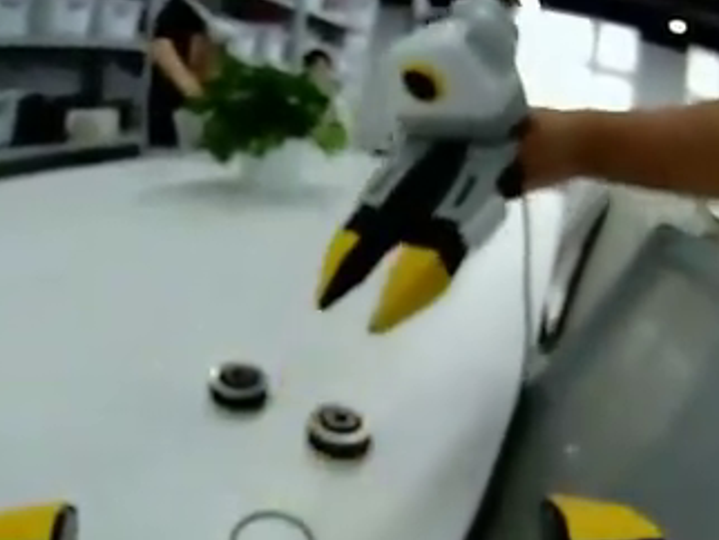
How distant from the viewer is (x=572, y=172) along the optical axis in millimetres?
315

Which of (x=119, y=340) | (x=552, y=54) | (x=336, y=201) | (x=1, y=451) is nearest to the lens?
(x=1, y=451)

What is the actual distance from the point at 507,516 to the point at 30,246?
0.647 m

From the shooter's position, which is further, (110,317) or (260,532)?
(110,317)

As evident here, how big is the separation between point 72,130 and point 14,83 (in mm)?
522

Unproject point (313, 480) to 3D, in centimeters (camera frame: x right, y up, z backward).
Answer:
(-2.5, -12.7, -26.7)

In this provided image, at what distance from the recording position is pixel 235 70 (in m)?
0.919

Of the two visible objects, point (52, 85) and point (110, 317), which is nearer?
point (110, 317)

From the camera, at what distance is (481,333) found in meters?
0.497

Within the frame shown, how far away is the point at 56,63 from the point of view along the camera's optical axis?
2212 millimetres

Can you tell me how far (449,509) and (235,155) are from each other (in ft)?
2.782

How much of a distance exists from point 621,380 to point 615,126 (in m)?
0.180

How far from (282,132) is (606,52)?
499.4cm

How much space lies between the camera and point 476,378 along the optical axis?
0.408m

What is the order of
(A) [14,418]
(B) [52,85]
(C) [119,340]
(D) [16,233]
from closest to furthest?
(A) [14,418], (C) [119,340], (D) [16,233], (B) [52,85]

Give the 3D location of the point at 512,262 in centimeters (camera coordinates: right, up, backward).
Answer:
(25.7, 1.4, -77.0)

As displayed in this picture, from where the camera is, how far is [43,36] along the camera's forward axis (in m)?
1.641

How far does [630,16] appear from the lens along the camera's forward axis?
13.516ft

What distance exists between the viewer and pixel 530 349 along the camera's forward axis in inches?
18.72

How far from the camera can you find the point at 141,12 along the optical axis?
7.017 ft

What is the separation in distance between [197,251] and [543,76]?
5157mm

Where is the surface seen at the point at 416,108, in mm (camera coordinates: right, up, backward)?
(35, 94, -267)
